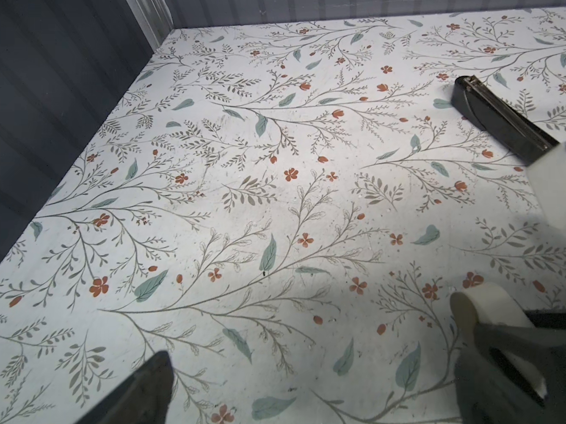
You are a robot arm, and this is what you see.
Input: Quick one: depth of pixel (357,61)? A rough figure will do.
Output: About 41 cm.
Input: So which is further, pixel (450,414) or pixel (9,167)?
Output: Pixel (9,167).
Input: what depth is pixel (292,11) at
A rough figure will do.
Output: About 53 cm.
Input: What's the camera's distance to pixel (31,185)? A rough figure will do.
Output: About 40 cm.
